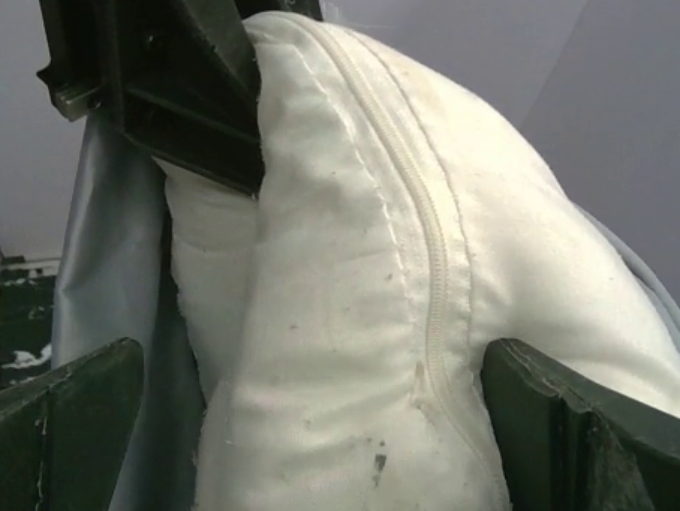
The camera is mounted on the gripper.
In this picture, how far from the camera is the pillow at pixel (345, 367)?
Answer:
5.2 inches
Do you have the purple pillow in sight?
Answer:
no
How far from the camera would you say the pillowcase at pixel (122, 292) is?
Answer:
8.7 inches
